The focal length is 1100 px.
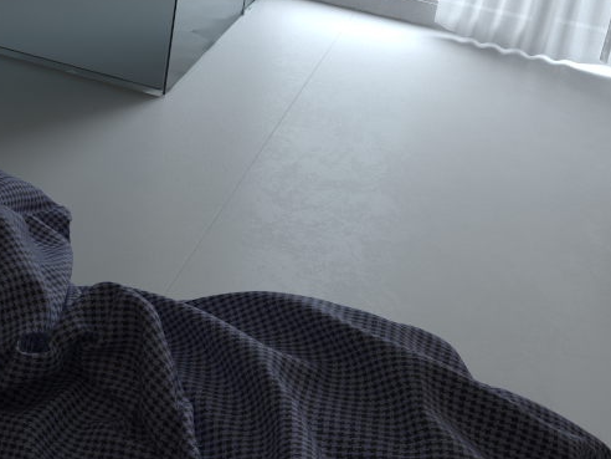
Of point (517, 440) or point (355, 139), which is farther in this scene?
point (355, 139)

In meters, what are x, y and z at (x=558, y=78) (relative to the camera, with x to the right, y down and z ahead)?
(0.89, -0.54, 3.97)

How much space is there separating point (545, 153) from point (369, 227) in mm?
826

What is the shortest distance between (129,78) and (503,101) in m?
1.26

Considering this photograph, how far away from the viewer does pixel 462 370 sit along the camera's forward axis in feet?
4.56

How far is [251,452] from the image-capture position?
3.91ft

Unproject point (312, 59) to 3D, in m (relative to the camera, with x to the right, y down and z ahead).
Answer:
(0.03, -0.58, 3.75)

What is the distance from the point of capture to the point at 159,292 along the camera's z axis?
2426mm

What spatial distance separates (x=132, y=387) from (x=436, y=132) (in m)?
2.25

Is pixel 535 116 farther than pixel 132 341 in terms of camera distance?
Yes

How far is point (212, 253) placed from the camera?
260 centimetres

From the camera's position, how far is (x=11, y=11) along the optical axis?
3274mm

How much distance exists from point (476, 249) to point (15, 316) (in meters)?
1.74

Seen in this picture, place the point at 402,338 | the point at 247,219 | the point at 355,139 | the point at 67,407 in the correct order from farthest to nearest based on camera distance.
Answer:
the point at 355,139 → the point at 247,219 → the point at 402,338 → the point at 67,407

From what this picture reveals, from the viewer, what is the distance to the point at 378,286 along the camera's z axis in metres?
2.61

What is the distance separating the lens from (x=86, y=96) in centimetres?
320

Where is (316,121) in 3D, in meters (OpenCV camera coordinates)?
(0.03, -0.32, 3.32)

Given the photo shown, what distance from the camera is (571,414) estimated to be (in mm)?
2346

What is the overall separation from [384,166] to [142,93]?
2.48 feet

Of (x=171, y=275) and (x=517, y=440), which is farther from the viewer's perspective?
(x=171, y=275)

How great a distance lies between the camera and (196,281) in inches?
98.0

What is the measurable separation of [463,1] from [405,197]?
1.37 m

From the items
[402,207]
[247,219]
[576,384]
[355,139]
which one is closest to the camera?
[576,384]
